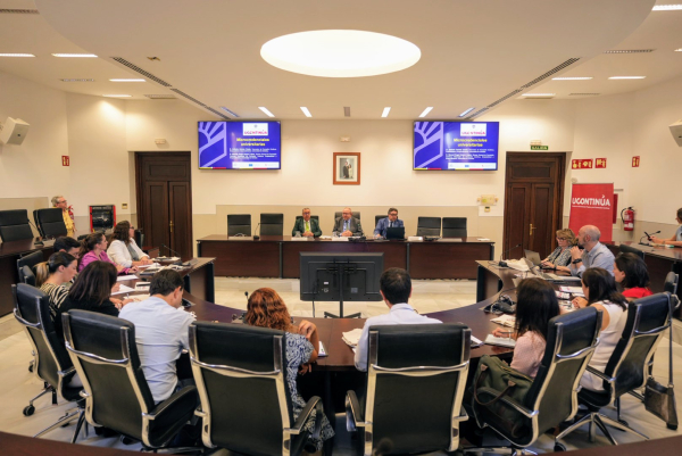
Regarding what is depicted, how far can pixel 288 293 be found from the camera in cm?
621

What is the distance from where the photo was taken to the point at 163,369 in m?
2.05

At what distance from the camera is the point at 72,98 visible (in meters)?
7.74

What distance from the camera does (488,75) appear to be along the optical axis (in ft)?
16.1

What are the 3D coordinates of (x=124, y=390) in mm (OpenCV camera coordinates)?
(-977, 733, 1872)

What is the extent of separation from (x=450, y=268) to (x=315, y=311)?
2546mm

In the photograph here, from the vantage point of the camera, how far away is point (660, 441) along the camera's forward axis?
111 centimetres

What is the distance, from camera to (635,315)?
2217 mm

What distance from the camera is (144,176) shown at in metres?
8.88

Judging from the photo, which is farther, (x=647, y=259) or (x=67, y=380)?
(x=647, y=259)

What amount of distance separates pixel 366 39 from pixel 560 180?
5.43 m

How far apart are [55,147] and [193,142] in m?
2.39

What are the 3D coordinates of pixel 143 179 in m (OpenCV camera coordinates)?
(-4.22, -1.05, 8.89)

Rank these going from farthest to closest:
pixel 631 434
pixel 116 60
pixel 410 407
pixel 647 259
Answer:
pixel 647 259 → pixel 116 60 → pixel 631 434 → pixel 410 407

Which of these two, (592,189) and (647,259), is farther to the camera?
(592,189)

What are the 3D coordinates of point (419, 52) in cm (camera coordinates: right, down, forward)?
(80, -177, 419)

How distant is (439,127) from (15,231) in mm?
7280

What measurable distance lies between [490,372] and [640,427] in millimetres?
1550

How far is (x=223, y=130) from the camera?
838 cm

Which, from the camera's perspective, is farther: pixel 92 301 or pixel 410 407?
pixel 92 301

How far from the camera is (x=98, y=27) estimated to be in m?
3.46

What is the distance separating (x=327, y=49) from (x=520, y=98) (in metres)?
4.49

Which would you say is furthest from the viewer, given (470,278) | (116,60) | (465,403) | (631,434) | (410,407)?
(470,278)
